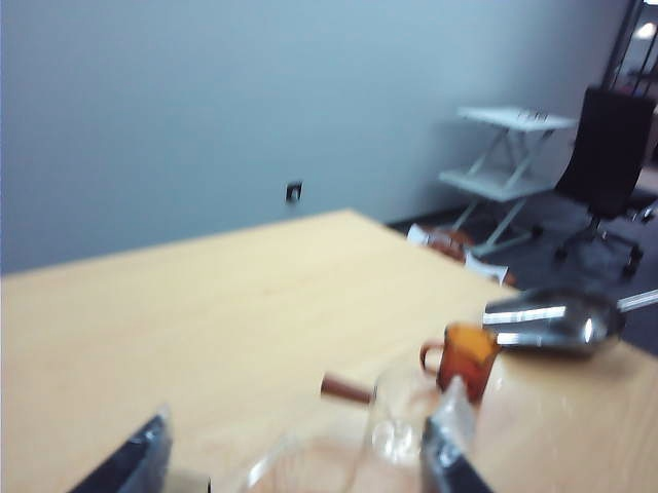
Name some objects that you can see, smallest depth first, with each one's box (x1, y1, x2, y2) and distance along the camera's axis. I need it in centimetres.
brown wooden handle: [321, 374, 373, 405], 41.4 cm
amber glass mug: [419, 323, 500, 403], 46.4 cm
brown wooden handle: [419, 340, 444, 376], 48.3 cm
metal scoop: [483, 288, 658, 354], 61.4 cm
black office chair: [555, 88, 658, 274], 263.3 cm
white folding table: [439, 107, 577, 256], 279.9 cm

